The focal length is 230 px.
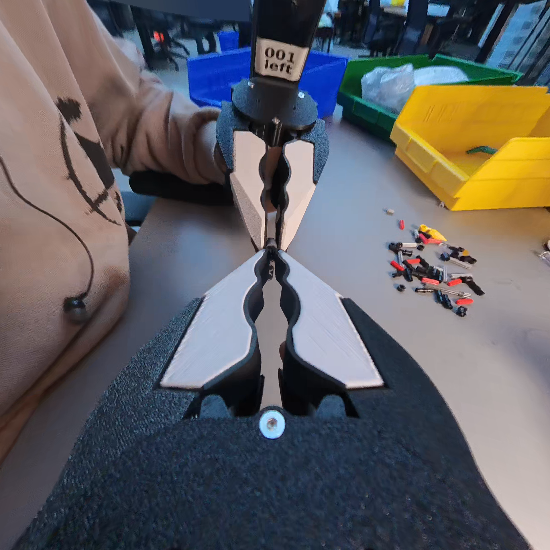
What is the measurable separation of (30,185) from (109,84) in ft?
0.516

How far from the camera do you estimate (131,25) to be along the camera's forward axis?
3560 millimetres

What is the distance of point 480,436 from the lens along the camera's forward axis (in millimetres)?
163

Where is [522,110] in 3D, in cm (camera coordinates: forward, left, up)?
(41.8, -44.8, 29.8)

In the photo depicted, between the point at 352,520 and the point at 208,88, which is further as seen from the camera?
the point at 208,88

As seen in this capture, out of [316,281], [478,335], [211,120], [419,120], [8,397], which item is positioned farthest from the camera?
[419,120]

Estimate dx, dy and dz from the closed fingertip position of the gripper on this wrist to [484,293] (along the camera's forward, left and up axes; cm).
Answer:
(8.6, -21.7, -3.3)

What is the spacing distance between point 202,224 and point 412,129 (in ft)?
1.364

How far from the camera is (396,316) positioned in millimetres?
223

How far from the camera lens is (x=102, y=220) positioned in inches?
8.44

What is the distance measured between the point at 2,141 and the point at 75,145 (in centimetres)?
5.2

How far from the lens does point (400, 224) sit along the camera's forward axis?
30.7 cm

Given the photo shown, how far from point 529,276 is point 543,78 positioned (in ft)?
19.311

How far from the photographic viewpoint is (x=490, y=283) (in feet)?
0.830

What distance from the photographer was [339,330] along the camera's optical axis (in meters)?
0.080

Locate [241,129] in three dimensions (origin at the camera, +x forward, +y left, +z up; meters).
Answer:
(0.182, 0.026, 0.115)

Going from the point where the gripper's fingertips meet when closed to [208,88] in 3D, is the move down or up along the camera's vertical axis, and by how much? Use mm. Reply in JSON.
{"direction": "up", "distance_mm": 377}

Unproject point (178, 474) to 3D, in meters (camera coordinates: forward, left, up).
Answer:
(0.044, 0.018, -0.038)

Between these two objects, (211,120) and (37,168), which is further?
(211,120)

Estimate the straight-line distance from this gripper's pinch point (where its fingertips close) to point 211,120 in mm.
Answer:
218

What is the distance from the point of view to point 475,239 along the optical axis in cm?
29.9

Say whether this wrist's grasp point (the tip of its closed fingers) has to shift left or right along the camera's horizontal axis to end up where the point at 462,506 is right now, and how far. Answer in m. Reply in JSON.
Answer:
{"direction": "right", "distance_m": 0.033}

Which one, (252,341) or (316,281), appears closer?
(252,341)

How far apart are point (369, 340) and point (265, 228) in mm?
104

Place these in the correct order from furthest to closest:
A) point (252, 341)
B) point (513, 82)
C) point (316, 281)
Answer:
point (513, 82) > point (316, 281) > point (252, 341)

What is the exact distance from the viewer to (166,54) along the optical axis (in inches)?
142.60

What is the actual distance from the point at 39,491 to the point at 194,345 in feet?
0.556
